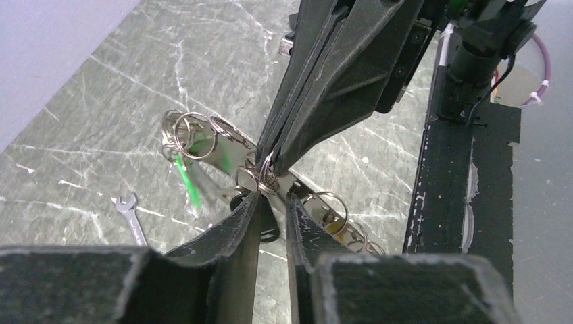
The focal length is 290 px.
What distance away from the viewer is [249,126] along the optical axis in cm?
48.9

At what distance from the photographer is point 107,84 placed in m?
0.59

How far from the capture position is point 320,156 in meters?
0.45

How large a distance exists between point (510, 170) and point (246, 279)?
434 mm

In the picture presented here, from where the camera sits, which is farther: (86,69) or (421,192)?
(86,69)

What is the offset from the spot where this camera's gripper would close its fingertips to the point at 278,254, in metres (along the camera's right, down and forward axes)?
(-0.003, 0.101, 0.232)

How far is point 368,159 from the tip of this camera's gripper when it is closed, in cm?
31.2

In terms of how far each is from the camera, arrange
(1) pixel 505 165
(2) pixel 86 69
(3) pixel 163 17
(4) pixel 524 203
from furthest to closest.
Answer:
(3) pixel 163 17 > (2) pixel 86 69 > (1) pixel 505 165 > (4) pixel 524 203

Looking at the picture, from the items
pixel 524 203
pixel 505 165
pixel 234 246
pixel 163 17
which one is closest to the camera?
pixel 234 246

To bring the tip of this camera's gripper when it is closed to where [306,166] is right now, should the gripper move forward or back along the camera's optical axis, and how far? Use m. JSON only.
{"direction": "forward", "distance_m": 0.290}

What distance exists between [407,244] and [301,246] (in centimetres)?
33.3

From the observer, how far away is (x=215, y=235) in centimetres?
8.9

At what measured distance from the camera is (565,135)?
0.41m

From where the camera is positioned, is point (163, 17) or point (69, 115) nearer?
point (69, 115)

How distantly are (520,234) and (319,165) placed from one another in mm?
265

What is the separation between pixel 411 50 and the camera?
5.58 inches

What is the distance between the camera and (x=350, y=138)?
0.45m

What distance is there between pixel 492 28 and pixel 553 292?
316mm

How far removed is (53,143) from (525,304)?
0.74 metres

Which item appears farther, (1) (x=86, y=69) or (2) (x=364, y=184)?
(1) (x=86, y=69)

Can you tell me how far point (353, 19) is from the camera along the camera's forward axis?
111 millimetres

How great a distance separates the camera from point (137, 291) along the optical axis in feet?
0.11

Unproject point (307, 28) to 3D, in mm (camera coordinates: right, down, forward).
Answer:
(9, -53, 115)

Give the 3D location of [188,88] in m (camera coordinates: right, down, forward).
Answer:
(-0.184, -0.143, 0.552)

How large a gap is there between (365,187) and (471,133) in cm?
18.0

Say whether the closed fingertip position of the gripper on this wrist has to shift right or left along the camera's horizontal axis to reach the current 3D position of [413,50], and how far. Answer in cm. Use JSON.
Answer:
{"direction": "right", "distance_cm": 6.9}

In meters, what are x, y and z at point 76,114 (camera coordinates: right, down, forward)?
(-0.406, -0.096, 0.558)
